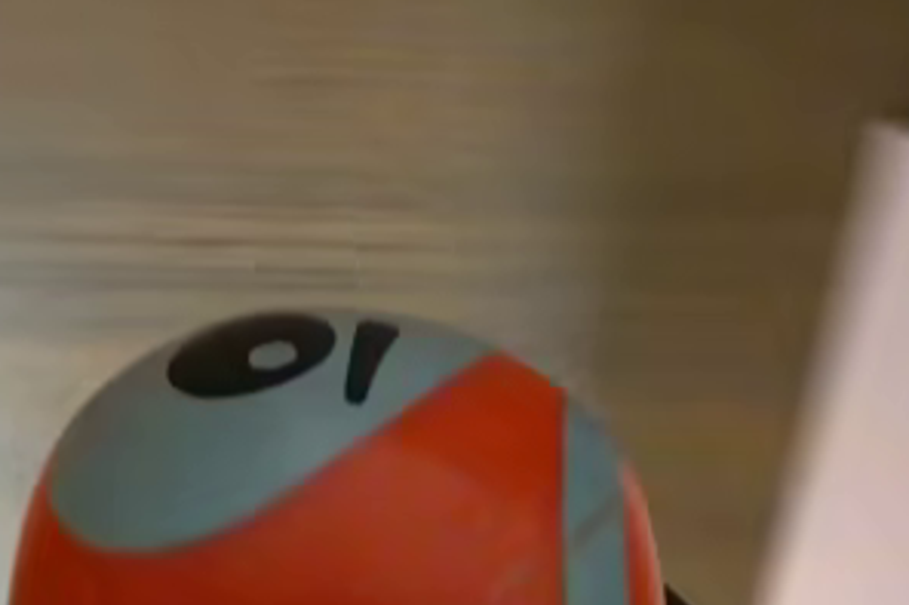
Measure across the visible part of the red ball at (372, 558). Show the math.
Real span: about 4.7 cm
Edges: (19, 558), (655, 558)
Span in pixels = 655 - 19 = 636 px
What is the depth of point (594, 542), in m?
0.071
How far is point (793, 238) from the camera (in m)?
0.227
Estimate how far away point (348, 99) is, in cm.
22.1
